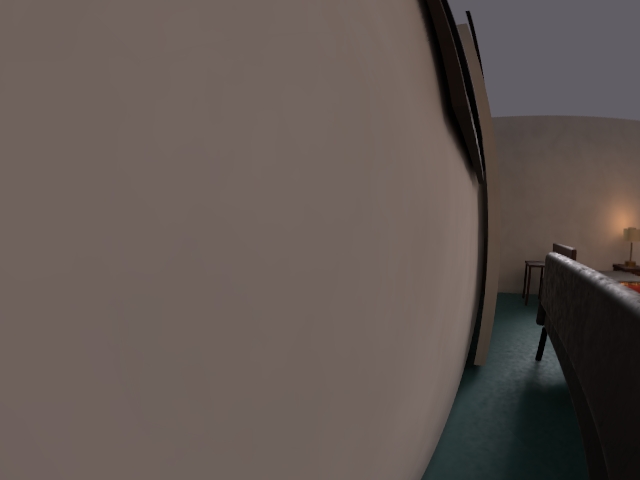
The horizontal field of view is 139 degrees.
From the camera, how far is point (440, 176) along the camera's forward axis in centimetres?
41.5

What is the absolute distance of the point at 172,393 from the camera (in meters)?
0.07

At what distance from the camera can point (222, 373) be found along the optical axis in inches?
3.50

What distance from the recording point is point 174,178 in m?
0.07

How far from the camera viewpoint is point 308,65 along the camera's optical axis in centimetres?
12.6

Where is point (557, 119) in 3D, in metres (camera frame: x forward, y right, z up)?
(3.051, 4.293, 2.178)

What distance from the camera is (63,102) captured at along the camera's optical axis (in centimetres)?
4.1

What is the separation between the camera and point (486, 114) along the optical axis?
1613 mm

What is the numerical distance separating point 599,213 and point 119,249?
5626 mm

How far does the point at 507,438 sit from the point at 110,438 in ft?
6.01

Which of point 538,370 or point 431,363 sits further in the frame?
point 538,370

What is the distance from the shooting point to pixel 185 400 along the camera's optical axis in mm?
75

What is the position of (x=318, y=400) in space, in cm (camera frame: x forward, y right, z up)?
(14.1, -0.1, -9.7)

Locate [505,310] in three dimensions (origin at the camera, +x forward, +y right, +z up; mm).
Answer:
(3075, 2675, -1017)

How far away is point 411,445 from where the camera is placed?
0.41 m

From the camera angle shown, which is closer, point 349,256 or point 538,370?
point 349,256

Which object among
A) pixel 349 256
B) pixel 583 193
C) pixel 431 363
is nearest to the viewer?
pixel 349 256

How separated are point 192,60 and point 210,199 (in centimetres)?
5.3

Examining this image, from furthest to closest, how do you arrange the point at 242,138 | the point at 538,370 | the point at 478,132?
the point at 538,370
the point at 478,132
the point at 242,138

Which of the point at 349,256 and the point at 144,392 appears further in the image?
the point at 349,256

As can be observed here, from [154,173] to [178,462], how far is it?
0.11 meters

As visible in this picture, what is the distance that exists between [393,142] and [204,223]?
0.646 ft

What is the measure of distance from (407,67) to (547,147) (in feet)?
16.83
